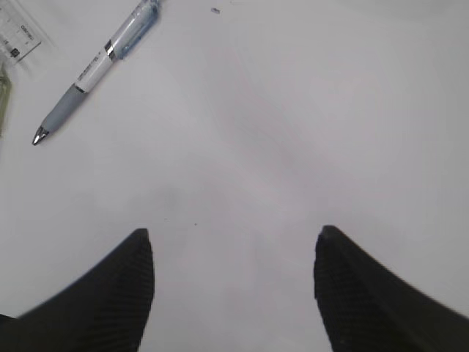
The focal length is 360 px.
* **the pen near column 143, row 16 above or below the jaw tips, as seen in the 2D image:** Above.
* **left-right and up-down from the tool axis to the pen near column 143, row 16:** 59 mm left / 61 mm up.
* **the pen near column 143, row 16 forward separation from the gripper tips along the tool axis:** 178 mm.
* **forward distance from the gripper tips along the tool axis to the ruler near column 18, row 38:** 180 mm.
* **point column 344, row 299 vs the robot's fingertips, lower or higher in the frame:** Lower.
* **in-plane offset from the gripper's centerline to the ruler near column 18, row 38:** 151 mm left / 46 mm up.
